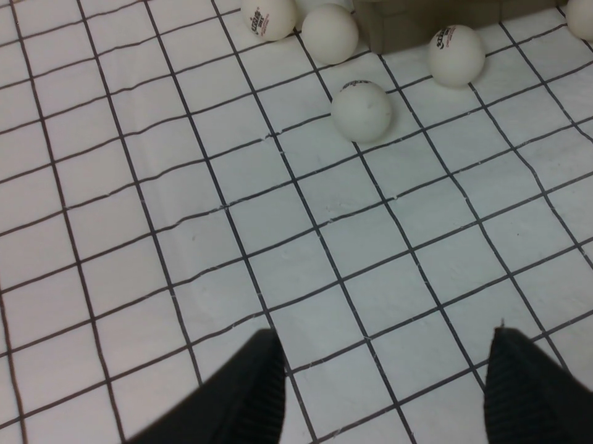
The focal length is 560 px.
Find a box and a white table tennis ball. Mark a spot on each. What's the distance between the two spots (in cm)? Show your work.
Box: at (398, 22), depth ≈ 37.3 cm
White table tennis ball: at (360, 103), depth ≈ 35.1 cm
Offset in the image plane ≈ 6.4 cm
Depth offset = 37.3 - 35.1 = 2.2 cm
Straight-line distance = sqrt(offset in the image plane^2 + depth offset^2) = sqrt(6.4^2 + 2.2^2) = 6.8 cm
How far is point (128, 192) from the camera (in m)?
0.367
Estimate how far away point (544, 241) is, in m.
0.350
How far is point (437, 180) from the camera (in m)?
0.369
